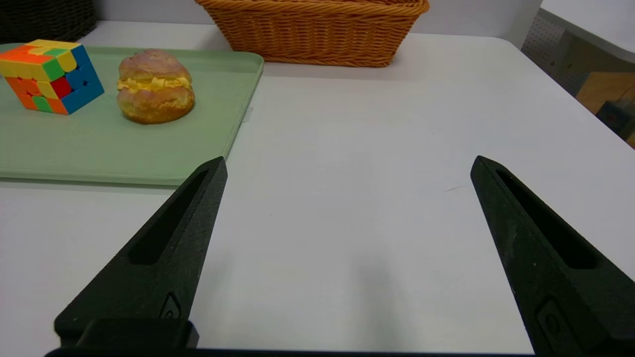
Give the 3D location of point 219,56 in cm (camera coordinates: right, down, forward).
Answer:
(-13.8, -17.1, 44.0)

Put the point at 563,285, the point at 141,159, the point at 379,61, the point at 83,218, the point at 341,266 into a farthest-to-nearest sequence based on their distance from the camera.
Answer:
the point at 379,61, the point at 141,159, the point at 83,218, the point at 341,266, the point at 563,285

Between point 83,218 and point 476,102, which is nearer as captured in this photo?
point 83,218

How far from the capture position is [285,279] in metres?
0.207

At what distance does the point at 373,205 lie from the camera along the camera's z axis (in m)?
0.257

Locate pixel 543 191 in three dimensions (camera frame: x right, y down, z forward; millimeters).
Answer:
(193, 9, 276)

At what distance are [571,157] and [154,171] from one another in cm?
39.2

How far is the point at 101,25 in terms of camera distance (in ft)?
1.784

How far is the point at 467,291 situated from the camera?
0.669ft

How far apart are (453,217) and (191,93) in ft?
0.938

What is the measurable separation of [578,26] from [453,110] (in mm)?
492

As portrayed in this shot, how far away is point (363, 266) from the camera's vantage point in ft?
0.708

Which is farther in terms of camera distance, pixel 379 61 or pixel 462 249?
pixel 379 61

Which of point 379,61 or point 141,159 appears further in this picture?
point 379,61

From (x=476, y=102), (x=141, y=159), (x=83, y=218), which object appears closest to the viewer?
(x=83, y=218)

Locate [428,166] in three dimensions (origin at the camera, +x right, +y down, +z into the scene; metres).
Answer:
(0.099, -0.013, 0.295)

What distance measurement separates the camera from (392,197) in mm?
265

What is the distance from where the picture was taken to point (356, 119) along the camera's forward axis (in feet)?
1.154

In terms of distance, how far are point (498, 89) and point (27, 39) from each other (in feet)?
2.128

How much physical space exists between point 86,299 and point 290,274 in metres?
0.154

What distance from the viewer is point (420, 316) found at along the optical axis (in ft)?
0.628

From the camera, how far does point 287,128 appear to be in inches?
13.15
